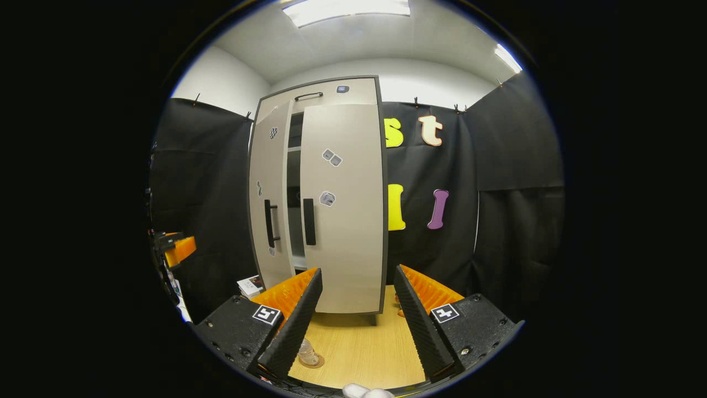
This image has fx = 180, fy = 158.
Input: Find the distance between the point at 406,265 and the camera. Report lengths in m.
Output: ~1.095 m
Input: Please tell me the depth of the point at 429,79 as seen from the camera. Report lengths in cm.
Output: ~107.9 cm
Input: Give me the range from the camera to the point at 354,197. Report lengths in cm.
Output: ~48.6 cm
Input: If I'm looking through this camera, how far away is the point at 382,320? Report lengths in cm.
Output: ~60.2 cm
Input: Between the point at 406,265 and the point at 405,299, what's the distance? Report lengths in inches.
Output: ~44.0 in
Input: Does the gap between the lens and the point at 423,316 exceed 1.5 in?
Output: yes
